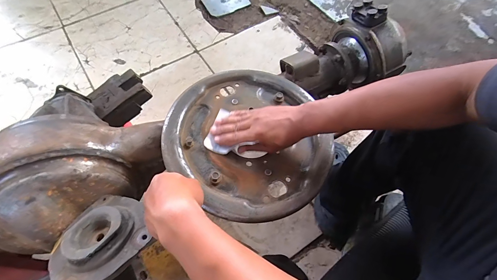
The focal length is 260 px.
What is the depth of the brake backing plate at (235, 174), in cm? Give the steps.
Endpoints: (160, 145), (334, 145)
Actual size ≈ 31.3 cm
Size in pixels = 334 − 160 = 174 px
Distance from the camera = focal length × actual size ÷ size in pixels = 260 × 31.3 ÷ 174 = 46.8 cm
